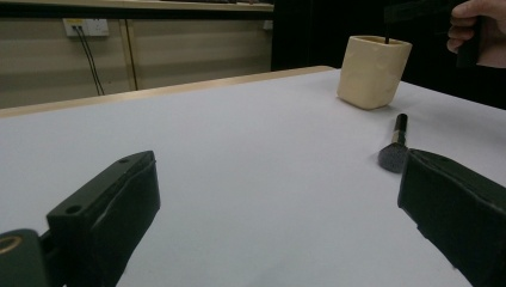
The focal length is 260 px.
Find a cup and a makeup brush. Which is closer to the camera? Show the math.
Cup: pixel (375, 61), depth ≈ 40.4 cm
Makeup brush: pixel (394, 152), depth ≈ 28.9 cm
Comparison: 28.9 < 40.4
Answer: makeup brush
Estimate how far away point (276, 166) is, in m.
0.285
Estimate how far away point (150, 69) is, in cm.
148.0
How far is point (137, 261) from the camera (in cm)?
17.7
